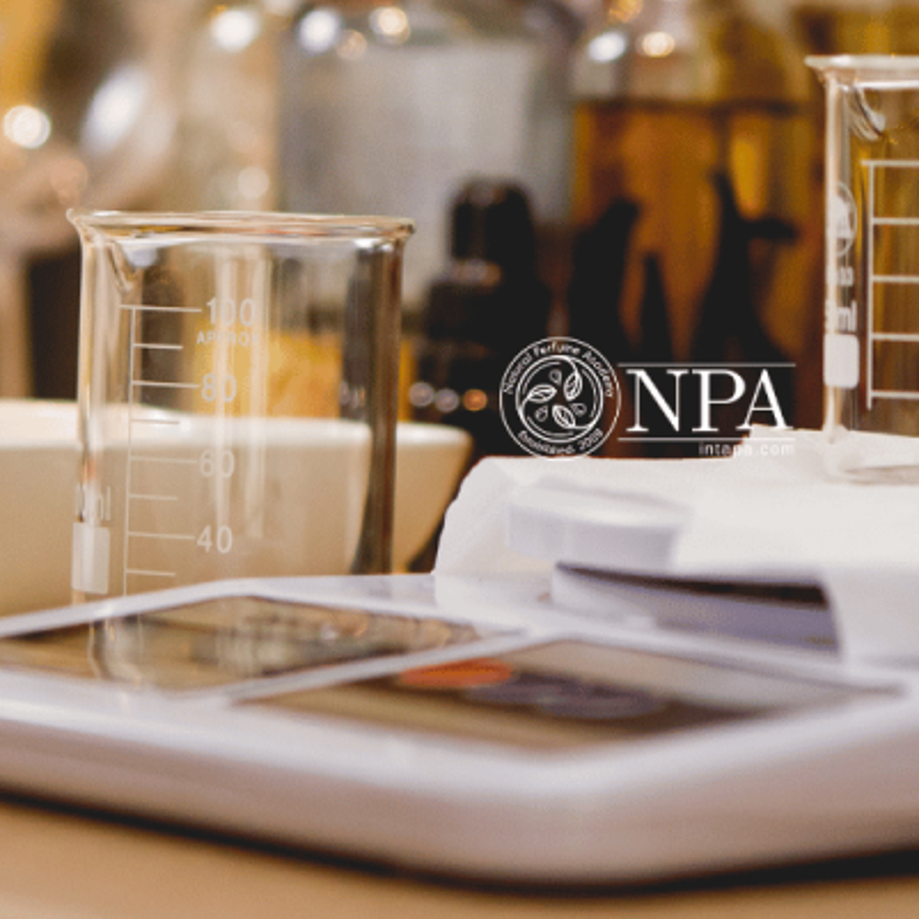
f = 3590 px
* **depth separation pixel (x=670, y=553) to the white ceramic bowl seen at (x=30, y=491):** 122 mm
* **the glass beaker seen at (x=237, y=395) z-depth:** 614 mm
* **more distant: pixel (x=216, y=376) or pixel (x=723, y=150):** Pixel (x=723, y=150)
* **camera-to-pixel (x=195, y=138) distance:** 982 mm
* **line length pixel (x=670, y=553) to the glass beaker seen at (x=237, y=395):** 98 mm
* **pixel (x=723, y=150) ↔ the white ceramic bowl seen at (x=30, y=491) distance:** 191 mm
* **line length pixel (x=216, y=376) to pixel (x=195, y=138):** 369 mm
